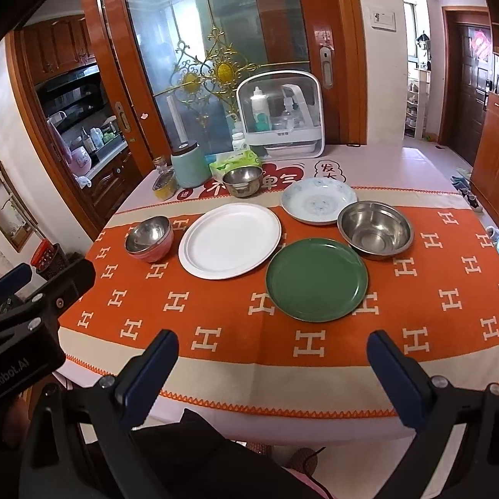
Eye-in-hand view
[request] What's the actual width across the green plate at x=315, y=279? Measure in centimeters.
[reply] 17.7 cm
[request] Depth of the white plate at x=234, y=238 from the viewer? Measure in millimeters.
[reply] 510 mm
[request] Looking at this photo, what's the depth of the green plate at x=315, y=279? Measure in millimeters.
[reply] 406 mm
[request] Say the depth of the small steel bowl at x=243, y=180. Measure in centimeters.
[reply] 61.2 cm
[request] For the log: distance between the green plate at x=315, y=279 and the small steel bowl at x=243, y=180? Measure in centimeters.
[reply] 36.3 cm
